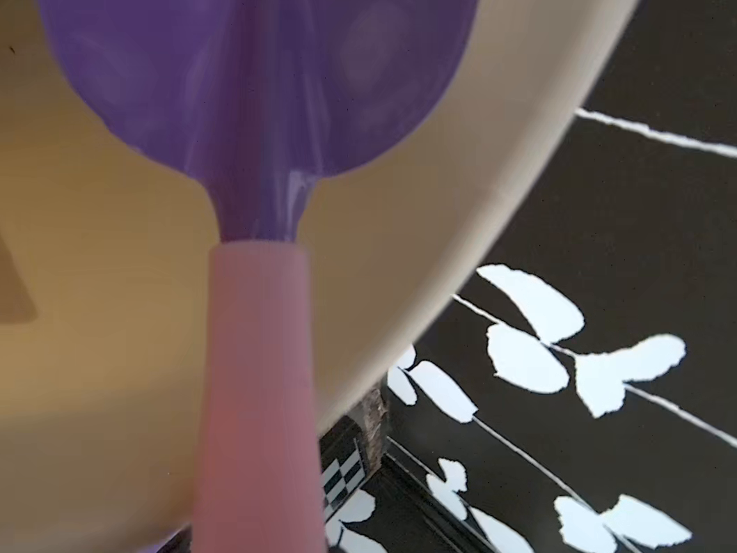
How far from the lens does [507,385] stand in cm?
53.8

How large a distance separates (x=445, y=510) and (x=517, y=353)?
0.433 metres

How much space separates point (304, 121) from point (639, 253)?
0.342m

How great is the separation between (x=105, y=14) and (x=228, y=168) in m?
0.029

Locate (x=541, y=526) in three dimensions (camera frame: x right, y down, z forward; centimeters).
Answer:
(20.6, 29.4, 64.6)

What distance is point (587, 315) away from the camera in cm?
42.4

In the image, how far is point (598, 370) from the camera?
0.447 m

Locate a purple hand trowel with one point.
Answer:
(258,44)

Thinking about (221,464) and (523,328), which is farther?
(523,328)

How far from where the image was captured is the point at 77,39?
2.63 inches

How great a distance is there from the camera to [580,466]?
53.1cm

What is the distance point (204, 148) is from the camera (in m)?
0.075

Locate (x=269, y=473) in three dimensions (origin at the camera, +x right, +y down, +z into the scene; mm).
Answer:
(-14, 27, 65)

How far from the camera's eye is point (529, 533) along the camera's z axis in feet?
2.214

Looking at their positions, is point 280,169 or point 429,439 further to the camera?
point 429,439

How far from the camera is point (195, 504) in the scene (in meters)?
0.066

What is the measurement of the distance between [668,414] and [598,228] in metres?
0.157

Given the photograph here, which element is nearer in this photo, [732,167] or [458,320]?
[732,167]
